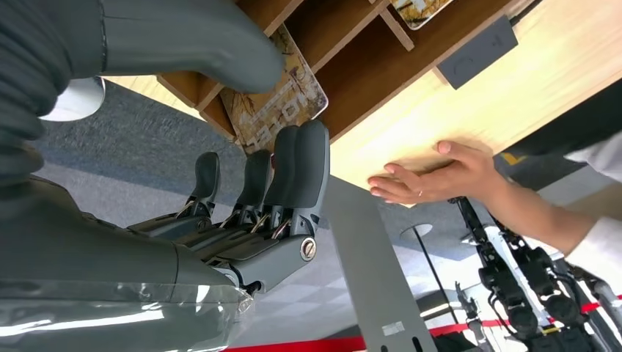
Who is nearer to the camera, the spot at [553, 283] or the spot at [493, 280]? spot at [553, 283]
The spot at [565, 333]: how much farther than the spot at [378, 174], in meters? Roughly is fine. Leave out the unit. 1.2
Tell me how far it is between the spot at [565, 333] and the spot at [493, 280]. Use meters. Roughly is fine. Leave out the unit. 0.5
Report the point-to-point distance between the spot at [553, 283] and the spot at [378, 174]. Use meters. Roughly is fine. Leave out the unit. 1.9
